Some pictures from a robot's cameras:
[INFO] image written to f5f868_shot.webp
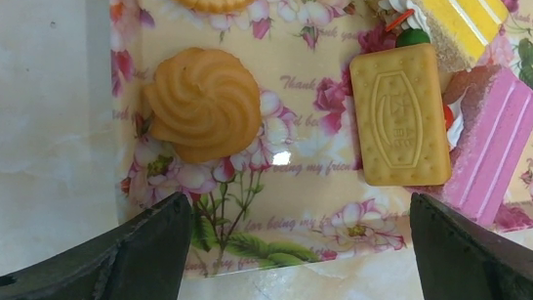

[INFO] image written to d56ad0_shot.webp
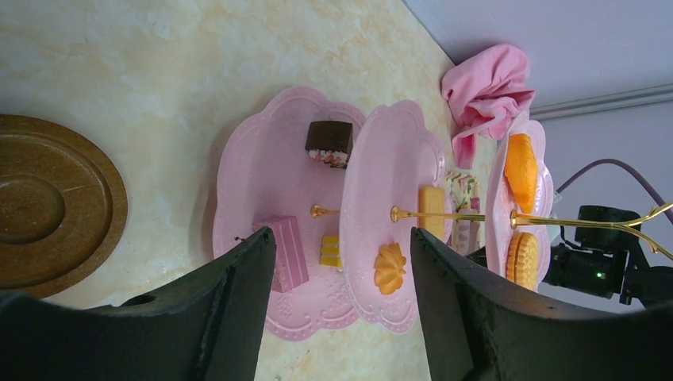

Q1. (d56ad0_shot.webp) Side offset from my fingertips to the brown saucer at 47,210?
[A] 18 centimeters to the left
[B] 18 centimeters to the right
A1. [A]

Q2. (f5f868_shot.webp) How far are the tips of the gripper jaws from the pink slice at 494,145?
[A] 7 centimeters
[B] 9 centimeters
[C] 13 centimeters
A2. [B]

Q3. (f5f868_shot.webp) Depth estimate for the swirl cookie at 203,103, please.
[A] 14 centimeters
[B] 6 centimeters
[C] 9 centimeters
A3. [A]

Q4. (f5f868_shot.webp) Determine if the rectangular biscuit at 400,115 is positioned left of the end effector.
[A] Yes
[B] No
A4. [B]

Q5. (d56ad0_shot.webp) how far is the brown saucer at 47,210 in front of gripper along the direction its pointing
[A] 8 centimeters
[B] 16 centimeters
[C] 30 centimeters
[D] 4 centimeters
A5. [D]

